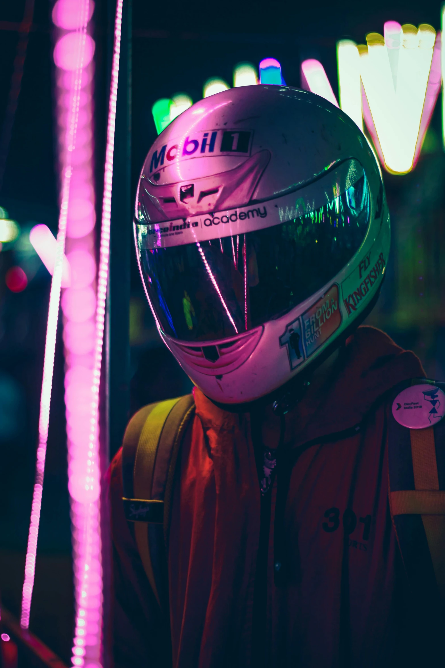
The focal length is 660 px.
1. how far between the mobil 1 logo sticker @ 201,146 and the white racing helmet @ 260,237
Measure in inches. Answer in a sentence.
Measured in 3D, the distance from the mobil 1 logo sticker @ 201,146 to the white racing helmet @ 260,237 is 3.9in.
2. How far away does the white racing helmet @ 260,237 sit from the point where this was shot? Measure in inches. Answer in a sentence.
The photo places the white racing helmet @ 260,237 at a depth of 21.2in.
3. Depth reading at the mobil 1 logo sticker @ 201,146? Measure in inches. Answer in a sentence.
The z-distance from the camera to the mobil 1 logo sticker @ 201,146 is 22.3in.
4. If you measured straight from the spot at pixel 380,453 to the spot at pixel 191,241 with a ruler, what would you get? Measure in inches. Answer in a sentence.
A straight line from the spot at pixel 380,453 to the spot at pixel 191,241 would be 9.1in long.
